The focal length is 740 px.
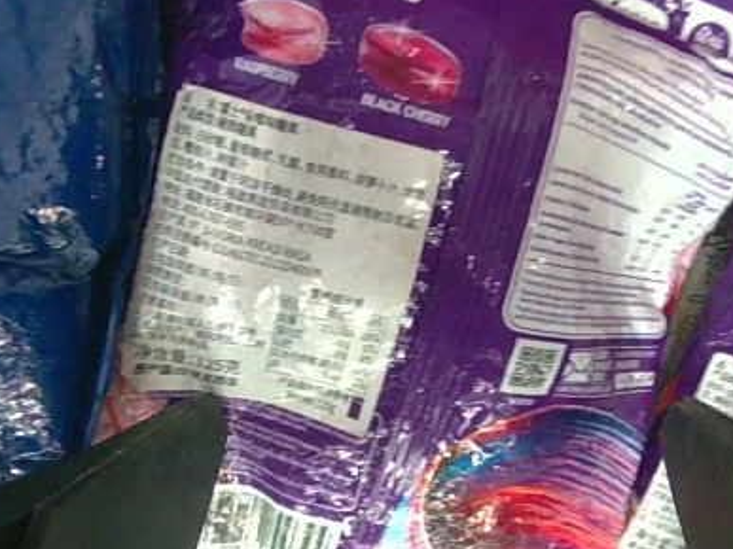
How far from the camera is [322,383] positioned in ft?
0.466

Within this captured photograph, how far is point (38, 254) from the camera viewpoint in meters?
0.130

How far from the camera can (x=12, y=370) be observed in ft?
0.434

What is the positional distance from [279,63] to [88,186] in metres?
0.038

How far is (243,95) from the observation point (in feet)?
0.422

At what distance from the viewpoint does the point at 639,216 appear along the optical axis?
14.8 cm

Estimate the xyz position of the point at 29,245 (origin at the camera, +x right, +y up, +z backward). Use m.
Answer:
(-0.055, 0.005, -0.129)

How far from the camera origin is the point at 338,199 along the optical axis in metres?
0.131

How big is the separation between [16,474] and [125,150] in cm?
6.2

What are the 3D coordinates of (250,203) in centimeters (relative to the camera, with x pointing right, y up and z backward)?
(-2.0, 1.2, -13.2)

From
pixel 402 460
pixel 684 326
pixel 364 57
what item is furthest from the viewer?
pixel 684 326

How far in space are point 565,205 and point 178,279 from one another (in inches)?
2.85

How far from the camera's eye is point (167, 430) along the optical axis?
0.421ft

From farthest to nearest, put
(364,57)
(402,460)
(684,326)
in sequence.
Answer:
(684,326), (402,460), (364,57)

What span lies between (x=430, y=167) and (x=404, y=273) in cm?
2.0

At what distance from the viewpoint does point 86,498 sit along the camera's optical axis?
3.94 inches

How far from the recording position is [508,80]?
5.15 inches

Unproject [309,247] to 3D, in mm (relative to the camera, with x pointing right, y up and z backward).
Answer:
(-10, 5, -134)

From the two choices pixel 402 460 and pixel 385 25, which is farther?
pixel 402 460

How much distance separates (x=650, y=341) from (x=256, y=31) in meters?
0.108

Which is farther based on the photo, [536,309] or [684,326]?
[684,326]

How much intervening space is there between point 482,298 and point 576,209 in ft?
0.083
